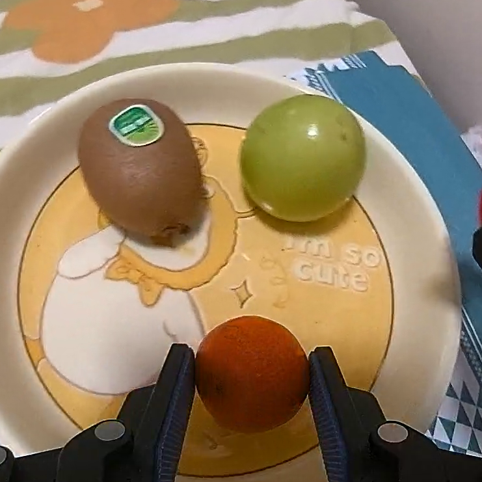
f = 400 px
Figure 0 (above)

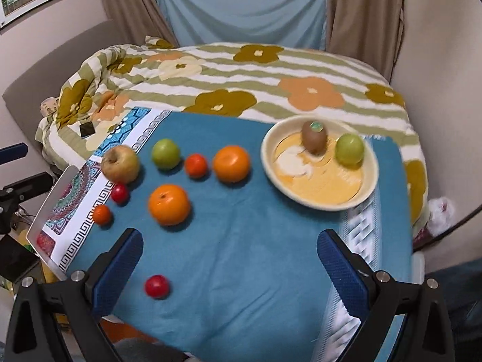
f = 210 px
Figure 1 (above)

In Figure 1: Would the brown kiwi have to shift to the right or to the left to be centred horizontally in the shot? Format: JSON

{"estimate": "left"}

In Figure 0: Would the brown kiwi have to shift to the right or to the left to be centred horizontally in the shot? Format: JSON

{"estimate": "right"}

